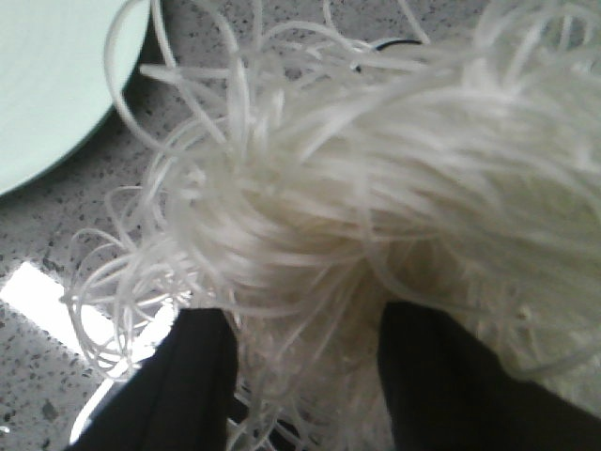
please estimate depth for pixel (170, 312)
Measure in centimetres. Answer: 17.9 centimetres.
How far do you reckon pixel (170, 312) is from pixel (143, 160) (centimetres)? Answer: Approximately 6.5 centimetres.
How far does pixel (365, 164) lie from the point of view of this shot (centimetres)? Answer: 10.7 centimetres.
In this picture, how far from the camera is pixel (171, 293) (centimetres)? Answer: That's 17.0 centimetres.
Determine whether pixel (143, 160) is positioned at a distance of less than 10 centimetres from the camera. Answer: no
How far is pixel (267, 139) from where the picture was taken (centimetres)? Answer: Maybe 11.4 centimetres.
